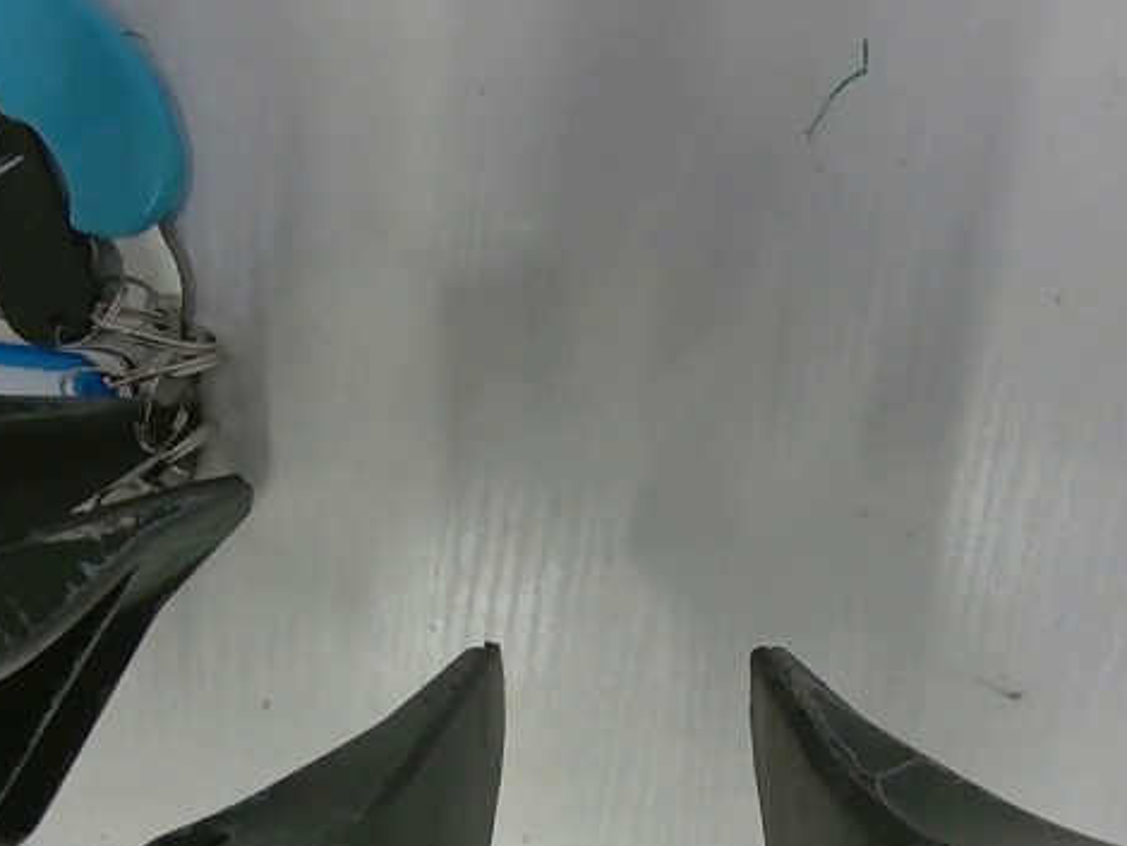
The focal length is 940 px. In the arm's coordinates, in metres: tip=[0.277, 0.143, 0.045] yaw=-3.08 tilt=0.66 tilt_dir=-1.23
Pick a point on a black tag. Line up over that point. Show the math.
Black tag: at (1, 173)
Going straight down, the gripper lands at: (666, 598)
Offset right in the image ≈ -0.134 m
Offset up in the image ≈ 0.081 m
Image right, in the arm's axes = (cos(yaw), sin(yaw)) = (cos(-3.08), sin(-3.08)) = (-0.998, -0.062)
Image up, in the arm's axes = (-sin(yaw), cos(yaw)) = (0.062, -0.998)
Move = offset right * image right + offset up * image up = -0.134 * (-0.998, -0.062) + 0.081 * (0.062, -0.998) = (0.139, -0.073) m
Target = tip + move = (0.277, 0.143) + (0.139, -0.073) = (0.416, 0.070) m
Length of the move = sqrt(0.139^2 + (-0.073)^2) = 0.157 m
Lined up before the move (within 0.02 m)? 0.157 >= 0.02, so no
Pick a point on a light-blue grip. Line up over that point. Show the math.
Light-blue grip: at (65, 70)
Going straight down, the gripper lands at: (666, 598)
Offset right in the image ≈ -0.116 m
Offset up in the image ≈ 0.099 m
Image right, in the arm's axes = (cos(yaw), sin(yaw)) = (cos(-3.08), sin(-3.08)) = (-0.998, -0.062)
Image up, in the arm's axes = (-sin(yaw), cos(yaw)) = (0.062, -0.998)
Move = offset right * image right + offset up * image up = -0.116 * (-0.998, -0.062) + 0.099 * (0.062, -0.998) = (0.122, -0.092) m
Target = tip + move = (0.277, 0.143) + (0.122, -0.092) = (0.399, 0.051) m
Length of the move = sqrt(0.122^2 + (-0.092)^2) = 0.153 m
Lined up before the move (within 0.02 m)? 0.153 >= 0.02, so no
